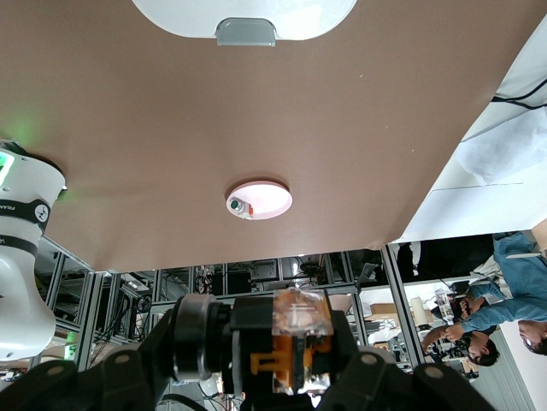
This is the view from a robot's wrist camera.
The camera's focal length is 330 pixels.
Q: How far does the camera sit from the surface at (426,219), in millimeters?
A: 1185 mm
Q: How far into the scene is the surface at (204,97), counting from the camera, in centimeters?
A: 61.7 cm
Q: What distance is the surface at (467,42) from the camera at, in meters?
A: 0.569 m
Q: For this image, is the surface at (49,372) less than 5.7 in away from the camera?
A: yes
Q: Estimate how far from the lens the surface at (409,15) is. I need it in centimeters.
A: 51.8 cm
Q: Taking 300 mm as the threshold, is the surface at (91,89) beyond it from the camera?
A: yes
